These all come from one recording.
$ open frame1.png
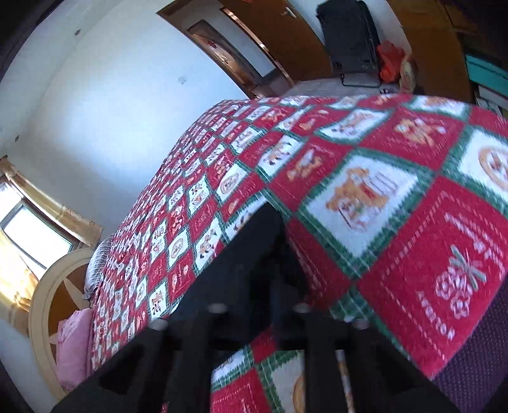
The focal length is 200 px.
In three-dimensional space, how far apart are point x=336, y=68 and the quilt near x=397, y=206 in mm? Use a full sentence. The 3D distance between point x=336, y=68 and the quilt near x=397, y=206 comes to 2037 mm.
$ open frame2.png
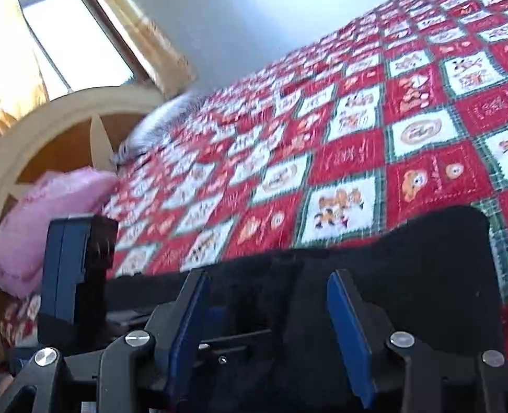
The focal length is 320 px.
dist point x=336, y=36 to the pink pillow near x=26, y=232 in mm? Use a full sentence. In the real scene, point x=336, y=36 and the pink pillow near x=26, y=232 are separated by 1352 mm, point to point.
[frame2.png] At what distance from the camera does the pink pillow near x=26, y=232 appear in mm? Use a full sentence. Seen from the camera, the pink pillow near x=26, y=232 lies at a depth of 846 mm.
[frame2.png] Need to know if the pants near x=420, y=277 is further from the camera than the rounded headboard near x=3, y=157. no
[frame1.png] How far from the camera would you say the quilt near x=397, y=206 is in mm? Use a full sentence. The range from the camera to the quilt near x=397, y=206 is 104 mm.
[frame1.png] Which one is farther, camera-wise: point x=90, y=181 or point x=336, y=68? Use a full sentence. Of point x=90, y=181 and point x=336, y=68, the one sitting further away is point x=90, y=181.
